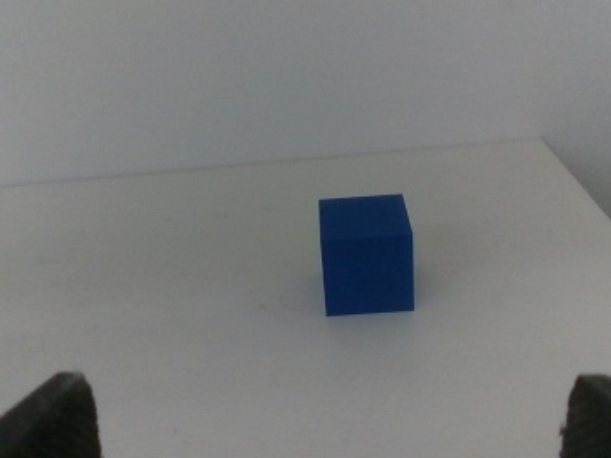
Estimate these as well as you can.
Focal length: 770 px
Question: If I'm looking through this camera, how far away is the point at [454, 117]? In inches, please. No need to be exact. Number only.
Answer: 26

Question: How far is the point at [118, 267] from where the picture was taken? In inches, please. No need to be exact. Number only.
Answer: 21

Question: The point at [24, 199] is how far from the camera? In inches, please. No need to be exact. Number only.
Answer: 25

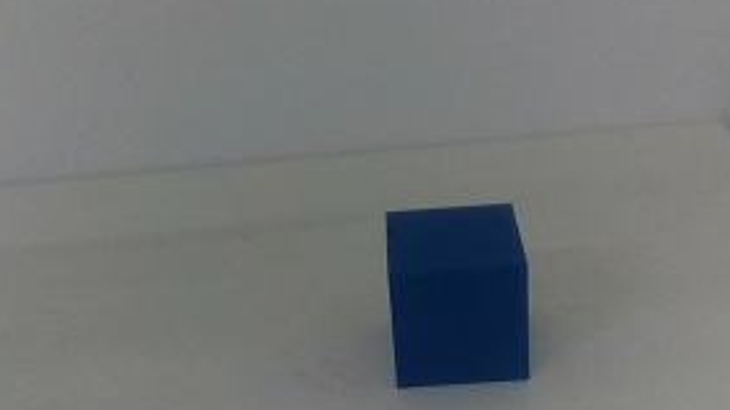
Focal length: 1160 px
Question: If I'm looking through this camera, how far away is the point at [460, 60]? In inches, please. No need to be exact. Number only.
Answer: 26

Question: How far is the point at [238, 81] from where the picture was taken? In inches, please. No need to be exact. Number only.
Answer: 26

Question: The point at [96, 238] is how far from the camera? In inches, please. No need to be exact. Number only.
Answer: 23

